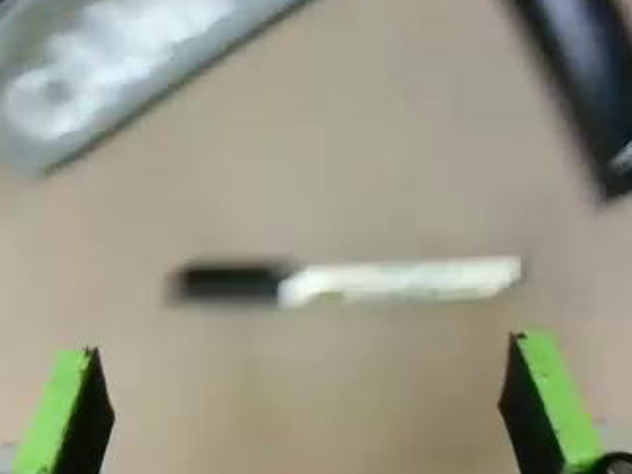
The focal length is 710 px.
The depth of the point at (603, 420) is 27.0 cm.
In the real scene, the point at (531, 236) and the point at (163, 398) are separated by 16.7 cm, point to point.
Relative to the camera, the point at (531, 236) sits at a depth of 27.5 cm.
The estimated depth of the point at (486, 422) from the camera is 27.7 cm.
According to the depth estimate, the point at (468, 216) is 27.8 cm from the camera.
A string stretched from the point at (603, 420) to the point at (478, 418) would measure 5.2 cm.
